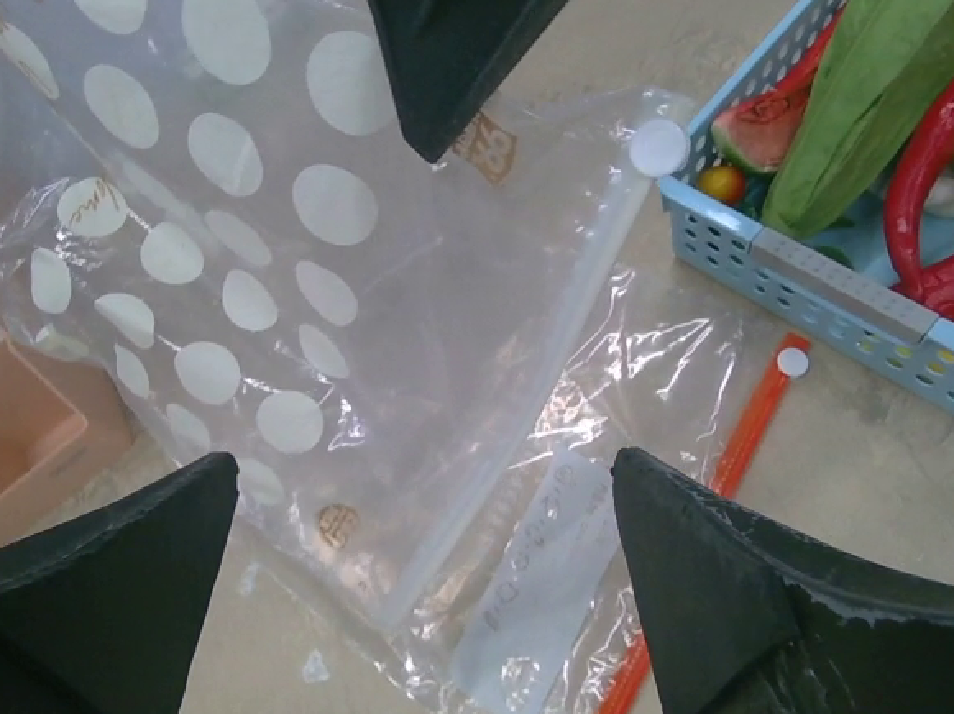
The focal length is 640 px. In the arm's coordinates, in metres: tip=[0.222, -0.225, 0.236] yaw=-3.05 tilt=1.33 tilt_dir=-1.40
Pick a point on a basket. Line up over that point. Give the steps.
Basket: at (940, 342)
Going straight down, the gripper lands at: (562, 588)
Gap right in the image ≈ 0.170 m
Gap up in the image ≈ 0.075 m
Image right, in the arm's axes = (cos(yaw), sin(yaw)) = (cos(-3.05), sin(-3.05)) = (-0.996, -0.091)
Image up, in the arm's axes = (-sin(yaw), cos(yaw)) = (0.091, -0.996)
Move = gap right × image right + gap up × image up = 0.170 × (-0.996, -0.091) + 0.075 × (0.091, -0.996) = (-0.162, -0.090) m
New position = tip + move = (0.222, -0.225) + (-0.162, -0.090) = (0.060, -0.315) m
Length of the move = √((-0.162)² + (-0.090)²) = 0.185 m
Lined up before moving (within 0.02 m)? 0.185 ≥ 0.02, so no
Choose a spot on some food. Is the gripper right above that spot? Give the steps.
Food: at (903, 38)
Going straight down, the gripper lands at: (562, 588)
Gap right in the image ≈ 0.197 m
Gap up in the image ≈ 0.228 m
Image right, in the arm's axes = (cos(yaw), sin(yaw)) = (cos(-3.05), sin(-3.05)) = (-0.996, -0.091)
Image up, in the arm's axes = (-sin(yaw), cos(yaw)) = (0.091, -0.996)
Move = gap right × image right + gap up × image up = 0.197 × (-0.996, -0.091) + 0.228 × (0.091, -0.996) = (-0.175, -0.245) m
New position = tip + move = (0.222, -0.225) + (-0.175, -0.245) = (0.047, -0.470) m
Length of the move = √((-0.175)² + (-0.245)²) = 0.301 m
Lined up (within 0.02 m)? 0.301 ≥ 0.02, so no
